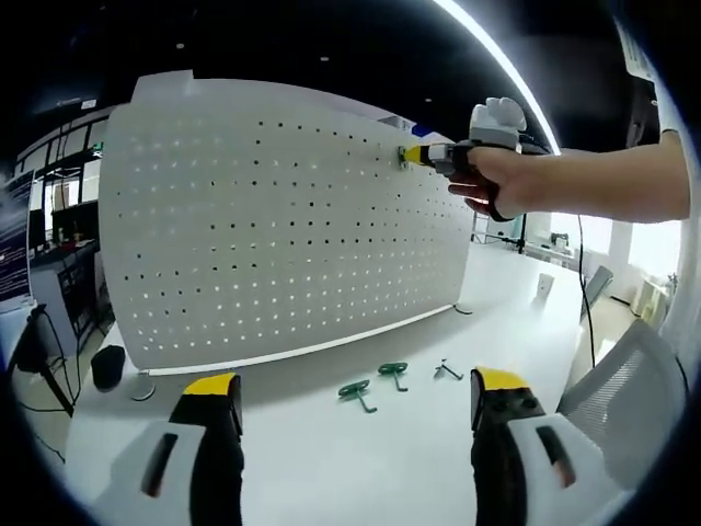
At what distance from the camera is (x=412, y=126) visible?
331.2 centimetres

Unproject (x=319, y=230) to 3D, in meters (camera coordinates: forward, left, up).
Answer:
(0.314, 0.048, 0.051)

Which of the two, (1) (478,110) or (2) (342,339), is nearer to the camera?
(1) (478,110)

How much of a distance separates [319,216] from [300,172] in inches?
2.57

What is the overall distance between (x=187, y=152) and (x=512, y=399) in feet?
1.119

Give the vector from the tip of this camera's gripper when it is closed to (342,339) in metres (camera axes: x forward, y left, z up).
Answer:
(0.267, 0.018, -0.074)

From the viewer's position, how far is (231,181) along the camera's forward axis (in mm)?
233

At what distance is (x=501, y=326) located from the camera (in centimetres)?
46.9

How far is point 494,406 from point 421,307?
0.436 meters

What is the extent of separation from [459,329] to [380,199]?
0.322 meters

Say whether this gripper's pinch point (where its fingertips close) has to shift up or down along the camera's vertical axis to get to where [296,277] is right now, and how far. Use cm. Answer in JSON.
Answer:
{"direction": "up", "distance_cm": 3.6}

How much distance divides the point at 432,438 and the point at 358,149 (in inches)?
15.53

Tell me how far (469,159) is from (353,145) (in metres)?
0.163

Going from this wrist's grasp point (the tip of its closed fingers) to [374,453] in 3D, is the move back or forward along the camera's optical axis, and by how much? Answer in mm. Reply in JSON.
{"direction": "forward", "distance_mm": 63}

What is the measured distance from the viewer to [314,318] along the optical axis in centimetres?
35.0

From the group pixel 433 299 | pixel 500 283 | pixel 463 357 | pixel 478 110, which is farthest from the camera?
pixel 500 283

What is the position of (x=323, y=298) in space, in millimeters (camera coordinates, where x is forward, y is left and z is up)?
(348, 46, -47)

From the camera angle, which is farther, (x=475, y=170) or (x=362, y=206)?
(x=362, y=206)

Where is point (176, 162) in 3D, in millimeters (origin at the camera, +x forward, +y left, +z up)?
(187, 204, 121)

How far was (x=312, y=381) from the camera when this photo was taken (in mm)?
295

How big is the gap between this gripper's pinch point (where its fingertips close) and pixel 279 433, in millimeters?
175

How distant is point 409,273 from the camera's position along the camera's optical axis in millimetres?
437

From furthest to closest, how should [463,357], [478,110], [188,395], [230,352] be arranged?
[463,357] > [230,352] > [478,110] > [188,395]

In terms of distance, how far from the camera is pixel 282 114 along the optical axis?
23.7 cm

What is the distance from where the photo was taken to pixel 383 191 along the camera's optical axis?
354mm

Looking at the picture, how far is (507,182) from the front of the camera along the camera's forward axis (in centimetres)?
20.5

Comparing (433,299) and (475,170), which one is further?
(433,299)
